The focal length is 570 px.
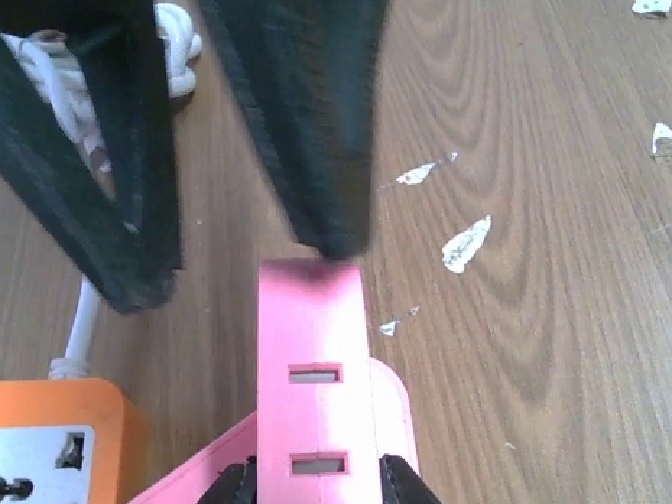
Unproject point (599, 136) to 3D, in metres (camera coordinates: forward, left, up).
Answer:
(0.196, -0.088, 0.038)

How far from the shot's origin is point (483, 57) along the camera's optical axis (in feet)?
0.74

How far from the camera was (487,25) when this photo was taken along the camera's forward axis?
9.21 inches

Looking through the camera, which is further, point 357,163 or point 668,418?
point 668,418

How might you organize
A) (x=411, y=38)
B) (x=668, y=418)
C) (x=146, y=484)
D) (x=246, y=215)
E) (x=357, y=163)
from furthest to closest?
(x=411, y=38)
(x=246, y=215)
(x=146, y=484)
(x=668, y=418)
(x=357, y=163)

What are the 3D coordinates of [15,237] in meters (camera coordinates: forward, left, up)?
(0.246, 0.142, 0.007)

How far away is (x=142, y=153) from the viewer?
0.11 metres

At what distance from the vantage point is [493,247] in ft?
0.61

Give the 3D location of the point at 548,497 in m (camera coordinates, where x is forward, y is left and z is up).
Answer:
(0.146, -0.056, -0.064)

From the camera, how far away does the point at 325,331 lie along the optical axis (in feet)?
0.28

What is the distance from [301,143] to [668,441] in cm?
13.1

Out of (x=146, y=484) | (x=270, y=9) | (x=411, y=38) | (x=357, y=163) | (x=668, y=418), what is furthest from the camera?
(x=411, y=38)

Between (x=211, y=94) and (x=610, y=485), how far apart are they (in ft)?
0.70

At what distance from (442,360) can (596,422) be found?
4.4cm

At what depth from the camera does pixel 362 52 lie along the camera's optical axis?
3.60 inches

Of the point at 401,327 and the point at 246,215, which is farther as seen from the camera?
the point at 246,215

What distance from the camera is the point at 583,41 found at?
218mm

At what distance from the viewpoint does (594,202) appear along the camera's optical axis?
18.4cm

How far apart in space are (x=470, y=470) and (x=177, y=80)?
191 mm

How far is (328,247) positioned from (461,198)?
12.4cm

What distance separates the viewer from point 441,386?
0.17 metres

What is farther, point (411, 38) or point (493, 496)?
point (411, 38)
